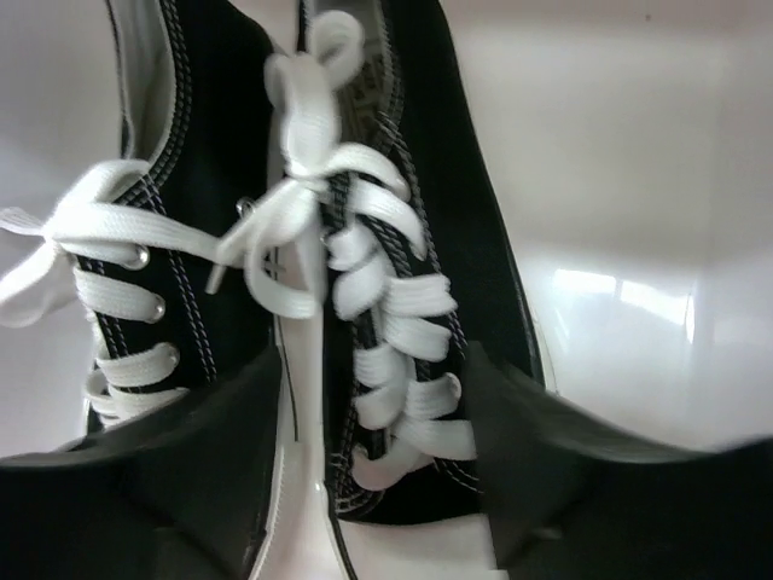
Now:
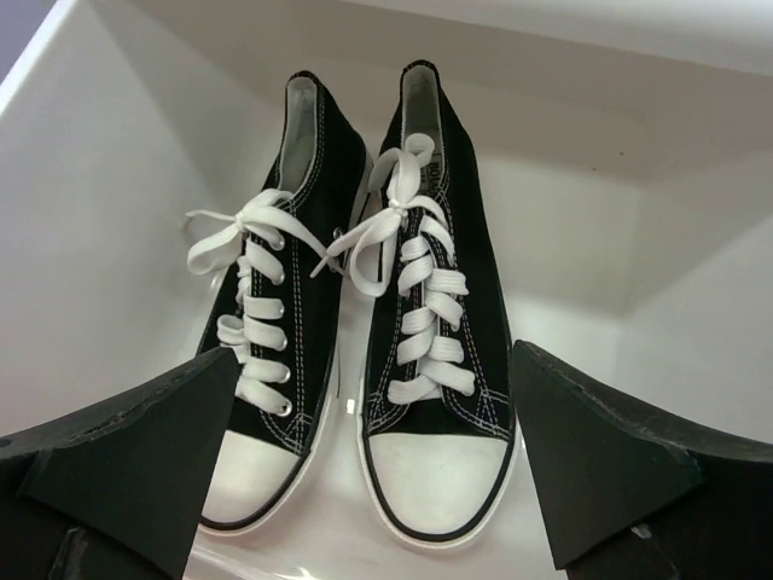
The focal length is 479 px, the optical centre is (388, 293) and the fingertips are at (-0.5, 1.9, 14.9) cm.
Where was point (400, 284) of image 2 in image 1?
[340, 307]
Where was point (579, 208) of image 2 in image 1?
[623, 97]
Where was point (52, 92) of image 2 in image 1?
out of view
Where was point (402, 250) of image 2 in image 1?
[334, 247]
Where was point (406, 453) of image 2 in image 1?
[391, 554]
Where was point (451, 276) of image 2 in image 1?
[421, 288]
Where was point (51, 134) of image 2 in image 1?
out of view
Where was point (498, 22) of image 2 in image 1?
out of view
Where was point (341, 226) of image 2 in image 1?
[250, 193]
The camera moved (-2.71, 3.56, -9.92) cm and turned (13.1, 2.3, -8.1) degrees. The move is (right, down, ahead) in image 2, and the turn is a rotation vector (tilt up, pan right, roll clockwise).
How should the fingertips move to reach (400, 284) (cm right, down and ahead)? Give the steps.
Same point in image 1: (340, 307)
Lens distortion: small
Corrected for the turn = (340, 307) rotated by (-13.1, -2.3, 8.1) degrees = (309, 411)
Parallax in y = 411 - 284 = 127 px
Pixels from centre = 411 - 293 = 118 px
Depth = (focal length × move down - pixels from centre × move ahead) / parallax = (479 × 3.56 - 118 × (-9.92)) / 127 = (1705.24 - (-1170.56)) / 127 = 2875.8 / 127 = 22.6 cm
Right of the camera = (x - centre x) × depth / focal length = (400 - 388) × 22.6 / 479 = 0.6 cm
Down from the camera = (y - centre y) × depth / focal length = (284 - 293) × 22.6 / 479 = -0.4 cm
From the fingertips = (right, down, depth) - fingertips = (0.6, -0.4, 22.6) - (-0.5, 1.9, 14.9) = (1.1, -2.3, 7.7) cm
Between the fingers? no
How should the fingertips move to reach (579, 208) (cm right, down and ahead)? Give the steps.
Same point in image 1: (623, 97)
Lens distortion: small
Corrected for the turn = (623, 97) rotated by (-13.1, -2.3, 8.1) degrees = (603, 248)
Parallax in y = 248 - 208 = 40 px
Pixels from centre = 248 - 293 = -45 px
Depth = (focal length × move down - pixels from centre × move ahead) / parallax = (479 × 3.56 - (-45) × (-9.92)) / 40 = (1705.24 - 446.4) / 40 = 1258.84 / 40 = 31.5 cm
Right of the camera = (x - centre x) × depth / focal length = (579 - 388) × 31.5 / 479 = 12.6 cm
Down from the camera = (y - centre y) × depth / focal length = (208 - 293) × 31.5 / 479 = -5.6 cm
From the fingertips = (right, down, depth) - fingertips = (12.6, -5.6, 31.5) - (-0.5, 1.9, 14.9) = (13.1, -7.5, 16.6) cm
Between the fingers? no
